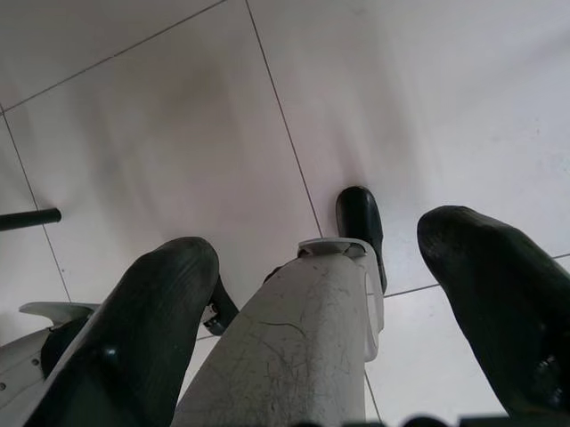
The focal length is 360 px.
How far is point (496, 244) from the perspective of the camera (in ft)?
0.241

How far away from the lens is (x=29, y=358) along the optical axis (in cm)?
34.3

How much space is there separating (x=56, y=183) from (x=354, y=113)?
2.139ft

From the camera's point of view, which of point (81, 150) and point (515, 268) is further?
point (81, 150)

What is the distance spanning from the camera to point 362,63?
0.584m

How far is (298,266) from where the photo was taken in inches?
9.31

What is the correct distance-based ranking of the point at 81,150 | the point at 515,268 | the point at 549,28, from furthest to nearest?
1. the point at 81,150
2. the point at 549,28
3. the point at 515,268

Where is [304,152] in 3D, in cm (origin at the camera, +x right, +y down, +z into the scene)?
(3.6, -9.7, 62.6)

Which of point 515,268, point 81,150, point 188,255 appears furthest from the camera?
point 81,150

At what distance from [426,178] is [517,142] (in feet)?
0.472

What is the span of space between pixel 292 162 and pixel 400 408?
0.491m

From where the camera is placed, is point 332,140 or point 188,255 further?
point 332,140

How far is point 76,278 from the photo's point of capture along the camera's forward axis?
78.5 centimetres

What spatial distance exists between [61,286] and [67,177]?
245 millimetres

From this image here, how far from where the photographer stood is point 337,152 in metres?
0.612

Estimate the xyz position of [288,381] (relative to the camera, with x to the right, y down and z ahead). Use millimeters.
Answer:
(2, 62, 128)

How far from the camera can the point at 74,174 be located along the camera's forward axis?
0.776 metres

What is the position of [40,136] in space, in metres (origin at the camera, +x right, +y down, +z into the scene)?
(-0.539, -0.159, 0.795)

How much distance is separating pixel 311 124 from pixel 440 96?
0.689ft

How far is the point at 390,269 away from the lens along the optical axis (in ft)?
2.019

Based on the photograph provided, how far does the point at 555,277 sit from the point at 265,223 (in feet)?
1.975

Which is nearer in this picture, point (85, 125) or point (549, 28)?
point (549, 28)

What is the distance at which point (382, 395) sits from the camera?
0.655 m
